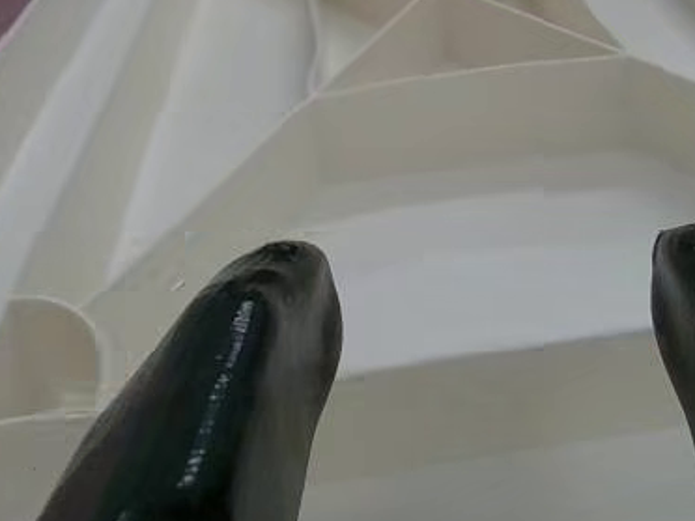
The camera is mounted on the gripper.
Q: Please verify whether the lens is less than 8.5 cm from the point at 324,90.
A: no
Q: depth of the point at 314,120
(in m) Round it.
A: 0.19
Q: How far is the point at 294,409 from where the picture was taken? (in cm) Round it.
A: 8
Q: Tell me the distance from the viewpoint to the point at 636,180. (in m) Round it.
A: 0.18
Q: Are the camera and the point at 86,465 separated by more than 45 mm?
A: yes
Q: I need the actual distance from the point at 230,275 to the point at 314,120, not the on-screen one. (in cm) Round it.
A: 11
